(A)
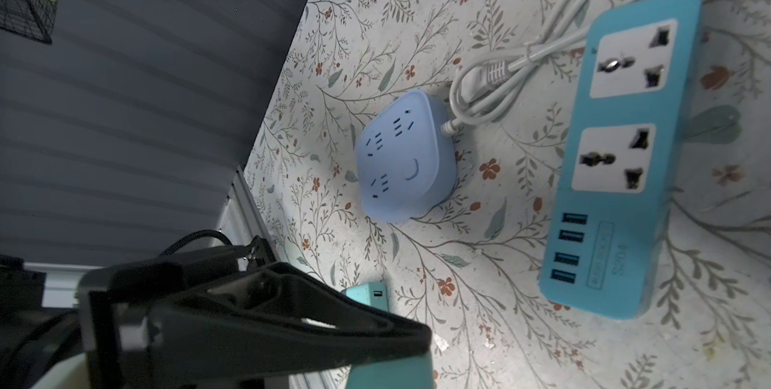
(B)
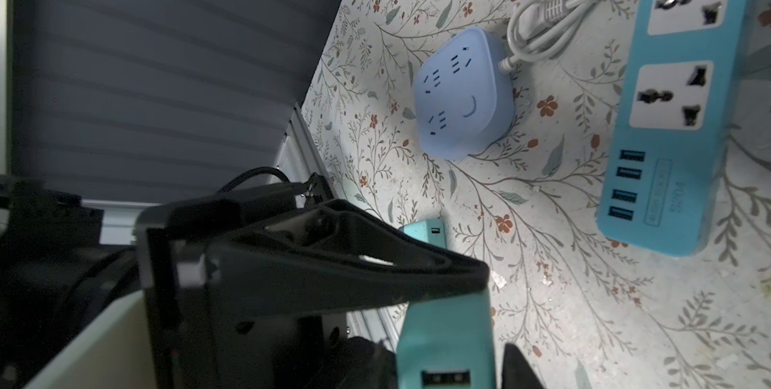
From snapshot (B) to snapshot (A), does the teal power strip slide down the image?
Yes.

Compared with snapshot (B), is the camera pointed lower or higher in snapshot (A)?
Higher.

